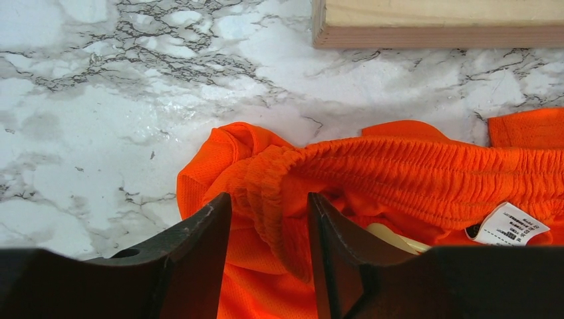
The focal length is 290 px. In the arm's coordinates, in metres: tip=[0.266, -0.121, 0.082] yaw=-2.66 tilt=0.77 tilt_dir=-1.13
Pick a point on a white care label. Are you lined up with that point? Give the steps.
White care label: at (509, 224)
Spot straight below the gripper: (270, 198)
Error right in the picture ≈ 0.141 m
Error up in the picture ≈ -0.020 m
Picture right, in the arm's axes = (cos(yaw), sin(yaw)) = (cos(-2.66), sin(-2.66)) = (-0.886, -0.463)
Picture up, in the arm's axes = (-sin(yaw), cos(yaw)) = (0.463, -0.886)
Move = error right × picture right + error up × picture up = 0.141 × (-0.886, -0.463) + (-0.020) × (0.463, -0.886) = (-0.134, -0.048) m
Target = tip + move = (0.266, -0.121) + (-0.134, -0.048) = (0.132, -0.169) m
Length of the move = √((-0.134)² + (-0.048)²) = 0.142 m
Lined up (within 0.02 m)? 0.142 ≥ 0.02, so no
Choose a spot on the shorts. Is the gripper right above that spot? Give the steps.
Shorts: at (399, 166)
Spot straight below the gripper: (270, 198)
Error right in the picture ≈ 0.074 m
Error up in the picture ≈ 0.016 m
Picture right, in the arm's axes = (cos(yaw), sin(yaw)) = (cos(-2.66), sin(-2.66)) = (-0.886, -0.463)
Picture up, in the arm's axes = (-sin(yaw), cos(yaw)) = (0.463, -0.886)
Move = error right × picture right + error up × picture up = 0.074 × (-0.886, -0.463) + 0.016 × (0.463, -0.886) = (-0.058, -0.048) m
Target = tip + move = (0.266, -0.121) + (-0.058, -0.048) = (0.208, -0.169) m
Length of the move = √((-0.058)² + (-0.048)²) = 0.075 m
Lined up (within 0.02 m)? 0.075 ≥ 0.02, so no
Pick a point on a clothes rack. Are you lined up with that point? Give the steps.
Clothes rack: at (439, 23)
Spot straight below the gripper: (270, 198)
Error right in the picture ≈ 0.093 m
Error up in the picture ≈ 0.094 m
Picture right, in the arm's axes = (cos(yaw), sin(yaw)) = (cos(-2.66), sin(-2.66)) = (-0.886, -0.463)
Picture up, in the arm's axes = (-sin(yaw), cos(yaw)) = (0.463, -0.886)
Move = error right × picture right + error up × picture up = 0.093 × (-0.886, -0.463) + 0.094 × (0.463, -0.886) = (-0.039, -0.126) m
Target = tip + move = (0.266, -0.121) + (-0.039, -0.126) = (0.227, -0.247) m
Length of the move = √((-0.039)² + (-0.126)²) = 0.132 m
Lined up (within 0.02 m)? 0.132 ≥ 0.02, so no
